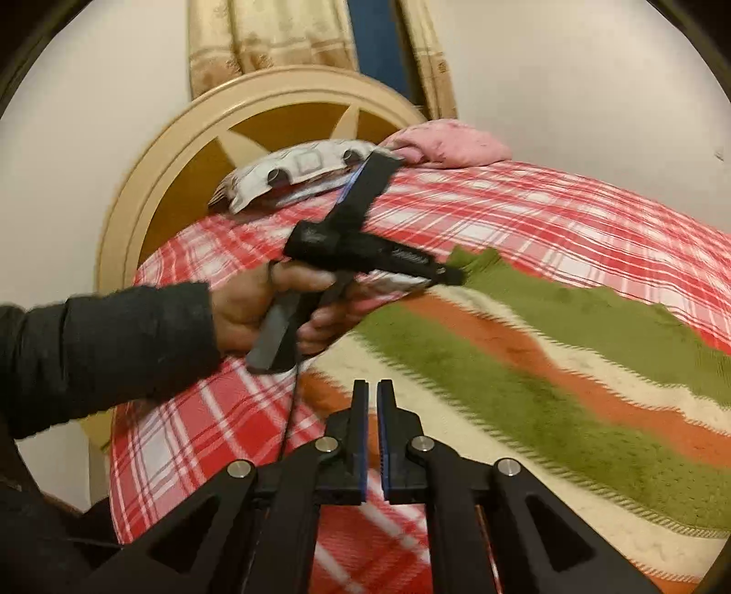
* **the surface at <347, 357> or the surface at <438, 249> farther away:** The surface at <438, 249>.
* **real distance the surface at <347, 357> to the surface at <329, 514>:** 4.3 inches.
* **distance camera to the surface at <381, 244>:** 8.1 inches.
